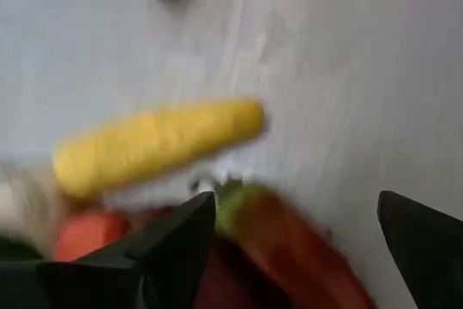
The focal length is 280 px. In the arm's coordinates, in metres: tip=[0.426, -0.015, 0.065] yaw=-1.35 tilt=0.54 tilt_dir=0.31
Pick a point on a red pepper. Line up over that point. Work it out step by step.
Red pepper: at (243, 221)
Where the gripper would land: (293, 207)
Gap right in the picture: about -0.025 m
Gap up in the picture: about -0.007 m
Picture right, in the arm's axes = (cos(yaw), sin(yaw)) = (cos(-1.35), sin(-1.35)) = (0.219, -0.976)
Picture up, in the arm's axes = (-sin(yaw), cos(yaw)) = (0.976, 0.219)
Move = gap right * picture right + gap up * picture up = -0.025 * (0.219, -0.976) + (-0.007) * (0.976, 0.219) = (-0.012, 0.023) m
Goal = tip + move = (0.426, -0.015) + (-0.012, 0.023) = (0.414, 0.008) m
Distance to move = sqrt((-0.012)^2 + 0.023^2) = 0.026 m
Lined up to begin with (within 0.02 m)? 0.026 >= 0.02, so no
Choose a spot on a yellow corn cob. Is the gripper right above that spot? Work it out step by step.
Yellow corn cob: at (145, 145)
Where the gripper would land: (293, 207)
Gap right in the picture: about -0.079 m
Gap up in the picture: about 0.033 m
Picture right, in the arm's axes = (cos(yaw), sin(yaw)) = (cos(-1.35), sin(-1.35)) = (0.219, -0.976)
Picture up, in the arm's axes = (-sin(yaw), cos(yaw)) = (0.976, 0.219)
Move = gap right * picture right + gap up * picture up = -0.079 * (0.219, -0.976) + 0.033 * (0.976, 0.219) = (0.015, 0.084) m
Goal = tip + move = (0.426, -0.015) + (0.015, 0.084) = (0.441, 0.069) m
Distance to move = sqrt(0.015^2 + 0.084^2) = 0.085 m
Lined up (within 0.02 m)? 0.085 >= 0.02, so no
